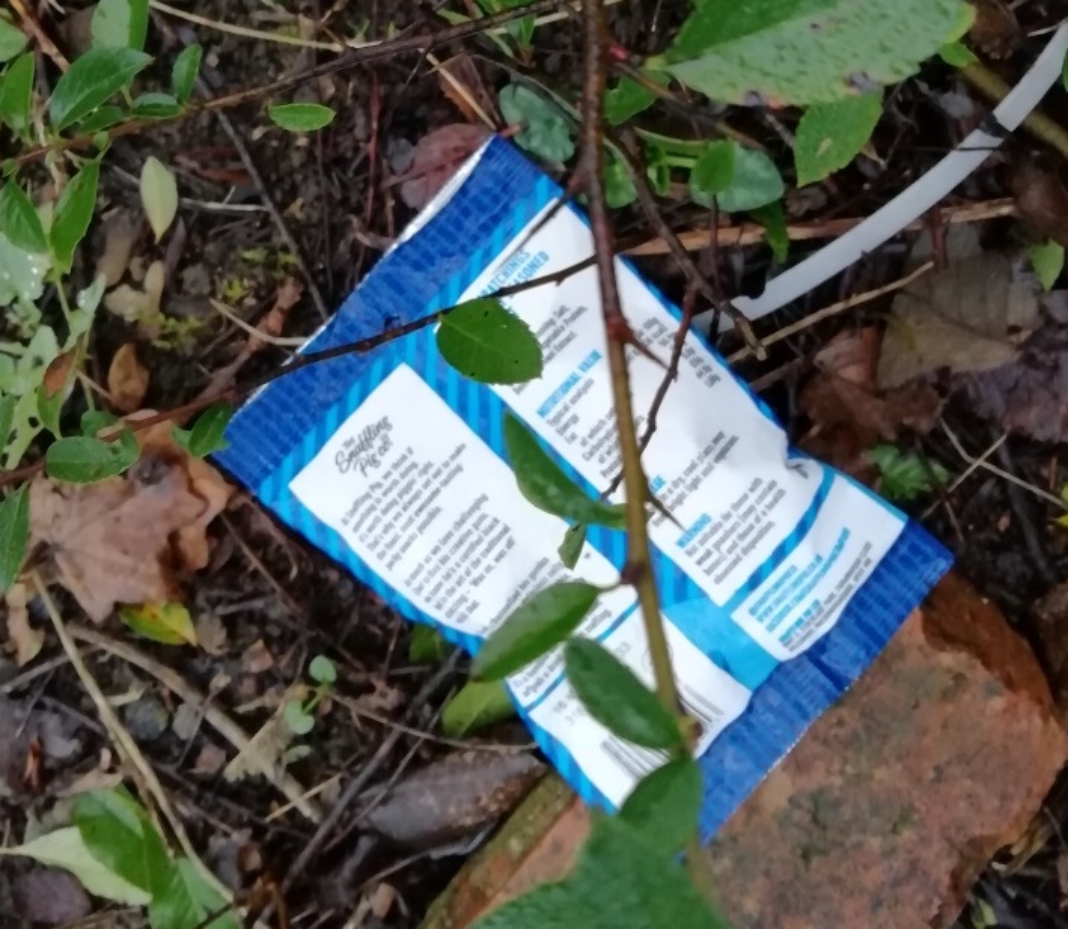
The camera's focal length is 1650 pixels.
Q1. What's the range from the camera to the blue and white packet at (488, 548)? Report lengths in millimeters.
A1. 482 millimeters.

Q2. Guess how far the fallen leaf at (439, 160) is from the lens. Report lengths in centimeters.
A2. 49.0 centimeters.

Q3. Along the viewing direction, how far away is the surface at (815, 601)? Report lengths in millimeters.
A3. 476 millimeters.

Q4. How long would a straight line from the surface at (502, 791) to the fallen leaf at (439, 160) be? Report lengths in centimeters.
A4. 19.1 centimeters.

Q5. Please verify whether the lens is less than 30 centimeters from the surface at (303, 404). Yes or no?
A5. No.

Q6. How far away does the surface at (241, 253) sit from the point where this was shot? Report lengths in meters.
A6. 0.504 meters.

